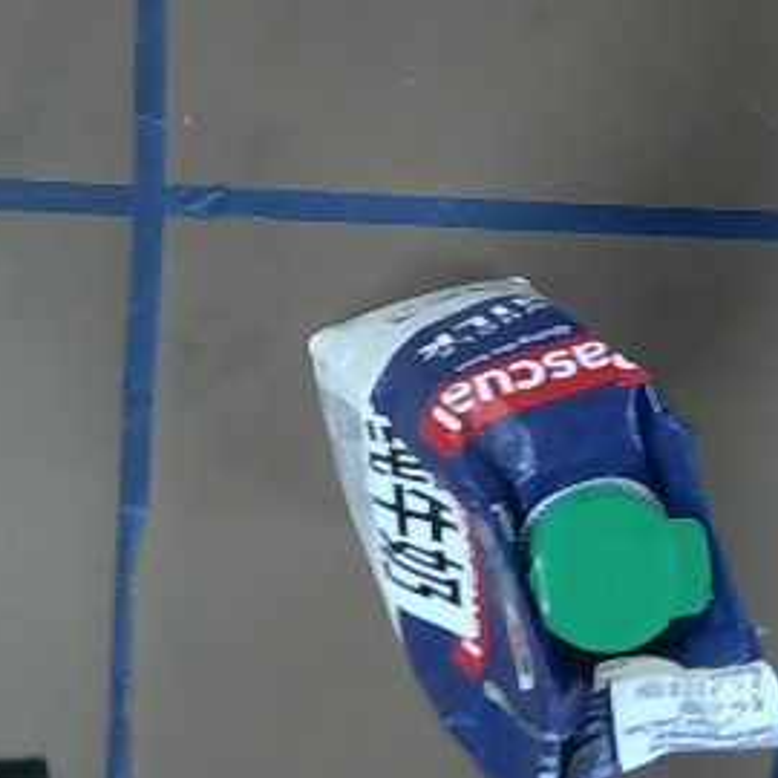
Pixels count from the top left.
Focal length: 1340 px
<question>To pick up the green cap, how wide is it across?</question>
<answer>Maybe 0.035m.</answer>
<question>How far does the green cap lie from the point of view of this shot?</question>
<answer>0.256m or so.</answer>
